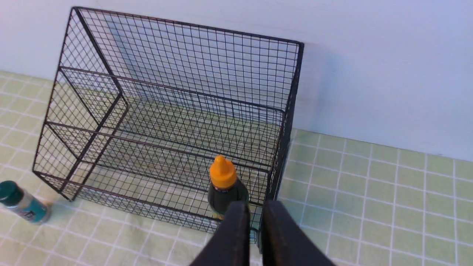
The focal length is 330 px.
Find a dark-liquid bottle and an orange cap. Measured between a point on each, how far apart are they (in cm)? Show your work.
Dark-liquid bottle: at (227, 189), depth ≈ 43.0 cm
Orange cap: at (222, 168), depth ≈ 40.4 cm
Difference across the image ≈ 3.0 cm
Depth difference = 43.0 - 40.4 = 2.6 cm
Distance = sqrt(difference across the image^2 + depth difference^2) = sqrt(3.0^2 + 2.6^2) = 4.0 cm
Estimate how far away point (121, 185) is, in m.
0.598
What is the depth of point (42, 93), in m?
0.717
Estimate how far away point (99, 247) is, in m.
0.545
